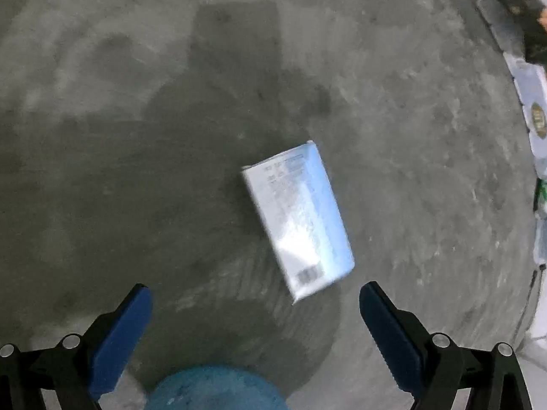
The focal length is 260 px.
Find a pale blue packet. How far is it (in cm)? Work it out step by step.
Pixel: (299, 229)
Endpoints: (267, 236), (338, 207)
Size in the image = sqrt((338 - 267)**2 + (236 - 207)**2) = 77 px
Physical size ~ 5.8 cm
Distance = focal length * physical size / size in the image = 260 * 5.8 / 77 = 19.6 cm
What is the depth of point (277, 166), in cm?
17.9
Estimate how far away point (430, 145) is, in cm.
23.7
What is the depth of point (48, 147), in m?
0.159
